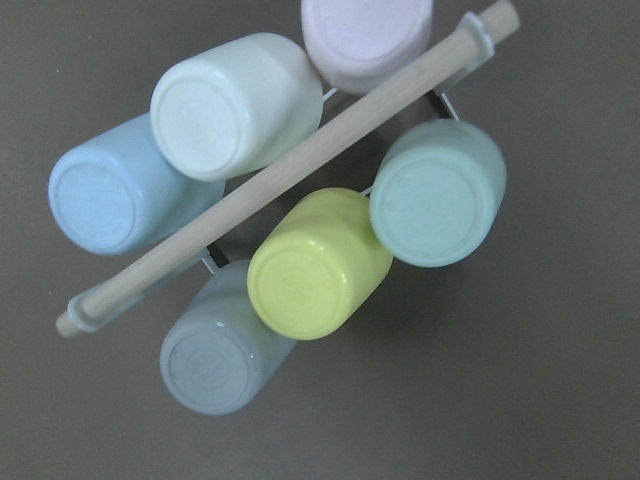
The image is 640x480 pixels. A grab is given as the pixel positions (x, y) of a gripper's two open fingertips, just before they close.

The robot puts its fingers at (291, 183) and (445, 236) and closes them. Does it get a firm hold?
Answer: No

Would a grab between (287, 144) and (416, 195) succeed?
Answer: No

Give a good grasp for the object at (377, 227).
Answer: [[364, 153], [502, 218]]

